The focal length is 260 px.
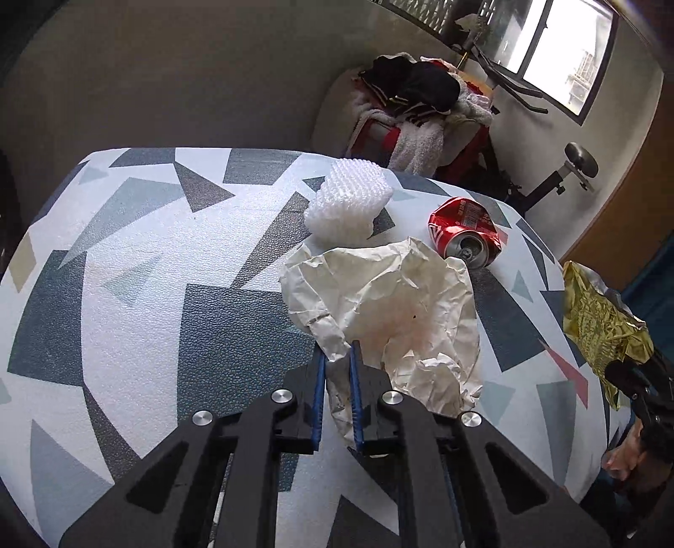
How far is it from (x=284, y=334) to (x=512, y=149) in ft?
5.384

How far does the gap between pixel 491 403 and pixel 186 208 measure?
346 millimetres

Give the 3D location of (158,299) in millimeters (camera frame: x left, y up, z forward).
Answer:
(133, -14, 163)

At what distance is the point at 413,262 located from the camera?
142mm

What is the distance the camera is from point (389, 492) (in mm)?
120

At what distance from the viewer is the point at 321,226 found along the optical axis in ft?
0.749

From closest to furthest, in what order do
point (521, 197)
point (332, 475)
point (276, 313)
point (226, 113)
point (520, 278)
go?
point (332, 475), point (276, 313), point (520, 278), point (226, 113), point (521, 197)

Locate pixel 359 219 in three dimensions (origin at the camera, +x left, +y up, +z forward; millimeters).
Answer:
(-22, 54, 227)

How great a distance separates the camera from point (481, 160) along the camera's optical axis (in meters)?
1.111

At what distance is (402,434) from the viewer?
2.42 inches

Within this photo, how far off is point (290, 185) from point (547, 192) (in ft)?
4.186

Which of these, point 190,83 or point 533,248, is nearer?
point 533,248

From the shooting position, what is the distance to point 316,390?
0.277 feet

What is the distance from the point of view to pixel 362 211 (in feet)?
0.740

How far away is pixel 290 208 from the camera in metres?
0.269

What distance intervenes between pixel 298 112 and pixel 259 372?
3.591 feet

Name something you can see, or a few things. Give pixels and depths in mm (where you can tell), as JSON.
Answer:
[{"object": "white foam net sleeve", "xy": [348, 202]}, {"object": "crumpled white paper", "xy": [392, 312], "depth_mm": 128}, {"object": "dented red soda can", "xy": [466, 234], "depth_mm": 245}]

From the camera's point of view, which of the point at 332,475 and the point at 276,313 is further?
the point at 276,313
